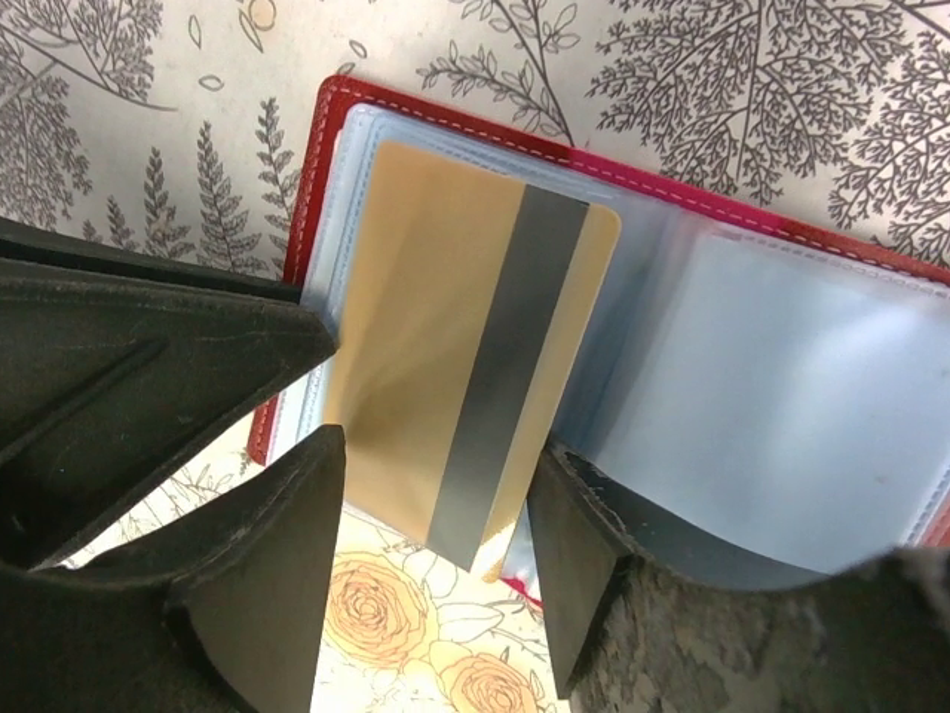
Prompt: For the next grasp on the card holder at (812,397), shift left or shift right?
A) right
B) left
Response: A)

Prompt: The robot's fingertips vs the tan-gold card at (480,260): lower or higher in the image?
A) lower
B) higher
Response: A)

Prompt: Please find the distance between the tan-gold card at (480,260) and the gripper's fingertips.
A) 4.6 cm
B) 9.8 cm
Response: A)

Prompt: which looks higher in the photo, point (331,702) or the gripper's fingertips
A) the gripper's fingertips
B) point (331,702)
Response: A)

